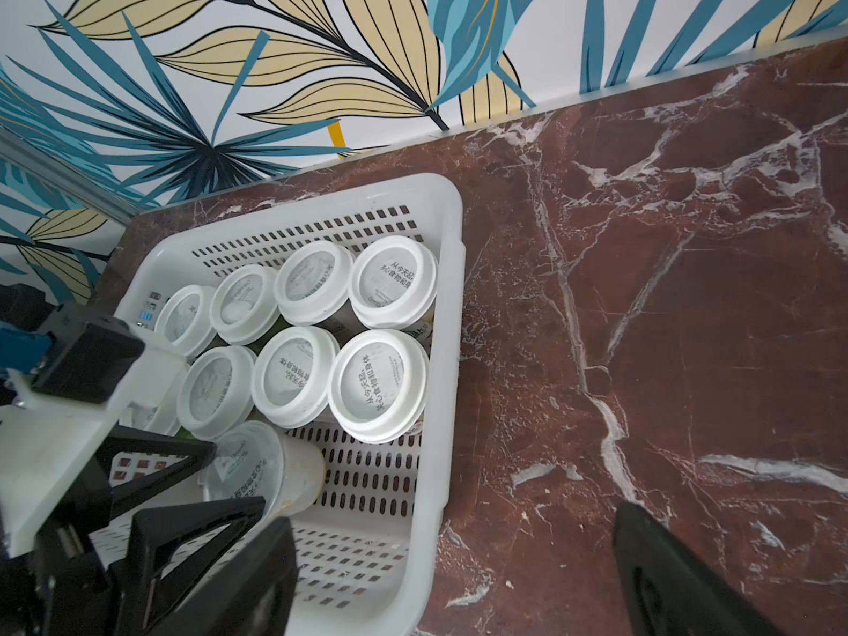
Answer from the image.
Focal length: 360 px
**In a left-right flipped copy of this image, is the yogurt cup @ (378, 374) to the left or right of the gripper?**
right

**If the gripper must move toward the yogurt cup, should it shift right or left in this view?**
left

